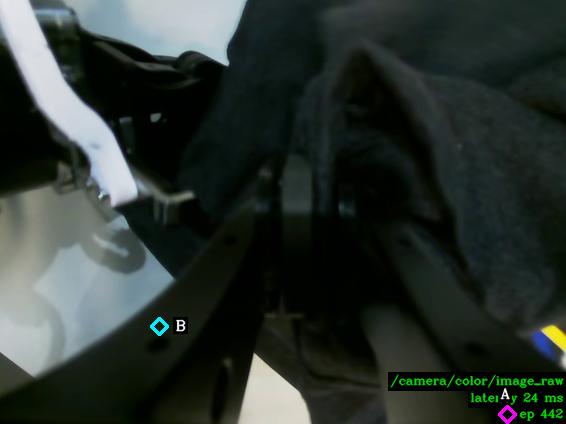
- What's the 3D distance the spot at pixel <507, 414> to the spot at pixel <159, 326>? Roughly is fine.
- about 5 cm
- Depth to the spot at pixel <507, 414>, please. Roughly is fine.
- about 4 cm
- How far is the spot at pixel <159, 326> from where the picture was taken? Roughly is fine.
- about 6 cm
